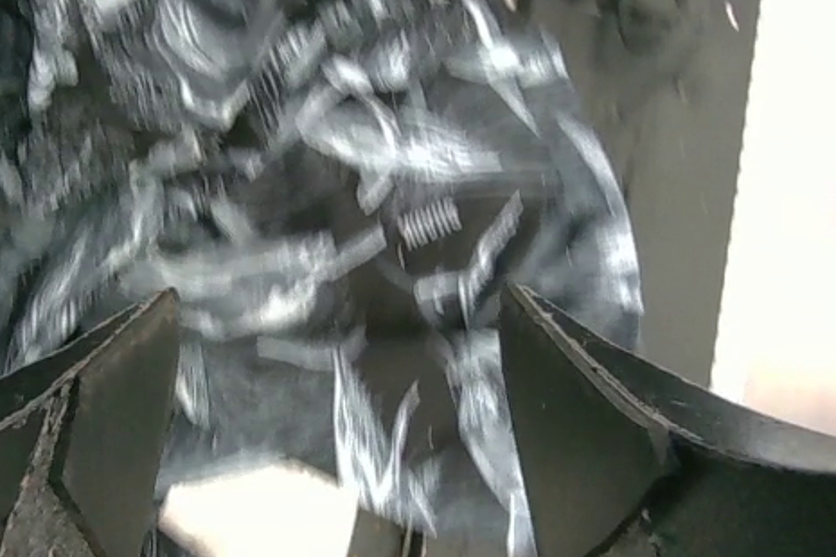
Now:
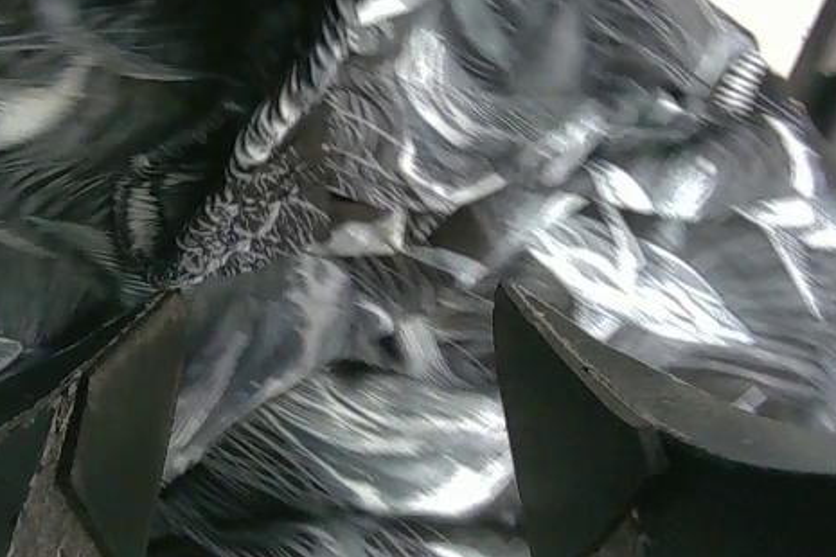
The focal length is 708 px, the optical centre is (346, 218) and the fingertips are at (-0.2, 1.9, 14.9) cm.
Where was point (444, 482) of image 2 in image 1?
[261, 304]
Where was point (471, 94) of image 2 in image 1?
[221, 38]
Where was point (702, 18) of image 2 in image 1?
out of view
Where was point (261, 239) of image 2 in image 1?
[87, 167]
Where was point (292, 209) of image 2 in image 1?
[102, 144]
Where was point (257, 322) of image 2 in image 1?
[101, 226]
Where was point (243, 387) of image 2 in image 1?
[98, 267]
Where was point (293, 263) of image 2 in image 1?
[122, 181]
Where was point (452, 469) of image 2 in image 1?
[260, 292]
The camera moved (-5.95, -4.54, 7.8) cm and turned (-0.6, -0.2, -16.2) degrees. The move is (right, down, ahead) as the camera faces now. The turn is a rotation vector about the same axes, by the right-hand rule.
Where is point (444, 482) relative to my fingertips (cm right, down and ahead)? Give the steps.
Same point in image 1: (261, 304)
Lens distortion: small
Without the rotation = (261, 304) rotated by (0.6, 0.2, 16.2) degrees = (244, 270)
Shift in y = 270 - 482 = -212 px
Pixels from centre = 270 - 218 = 52 px
Depth = (focal length × move down - pixels from centre × move ahead) / shift = (708 × (-4.54) - 52 × 7.8) / (-212) = (-3214.32 - 405.6) / (-212) = -3619.92 / (-212) = 17.1 cm
Right of the camera = (x - centre x) × depth / focal length = (444 - 346) × 17.1 / 708 = 2.4 cm
Down from the camera = (y - centre y) × depth / focal length = (482 - 218) × 17.1 / 708 = 6.4 cm
From the fingertips = (right, down, depth) - fingertips = (2.4, 6.4, 17.1) - (-0.2, 1.9, 14.9) = (2.6, 4.5, 2.2) cm
Is that point where the fingertips would close? no
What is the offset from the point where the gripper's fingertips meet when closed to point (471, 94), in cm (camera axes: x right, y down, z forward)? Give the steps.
Same point in image 1: (221, 38)
Lens distortion: small
Without the rotation = (221, 38) rotated by (0.6, 0.2, 16.2) degrees = (279, 3)
Shift in x = 279 - 471 = -192 px
Pixels from centre = 279 - 346 = -67 px
Depth = (focal length × move right - pixels from centre × move ahead) / shift = (708 × (-5.95) - (-67) × 7.8) / (-192) = (-4212.6 - (-522.6)) / (-192) = -3690 / (-192) = 19.2 cm
Right of the camera = (x - centre x) × depth / focal length = (471 - 346) × 19.2 / 708 = 3.4 cm
Down from the camera = (y - centre y) × depth / focal length = (94 - 218) × 19.2 / 708 = -3.4 cm
From the fingertips = (right, down, depth) - fingertips = (3.4, -3.4, 19.2) - (-0.2, 1.9, 14.9) = (3.6, -5.3, 4.3) cm
Is that point where the fingertips would close? no
